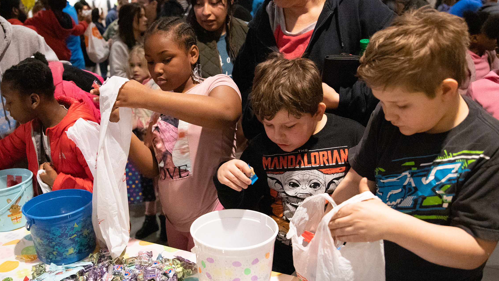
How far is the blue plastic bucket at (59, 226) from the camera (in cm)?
137.4
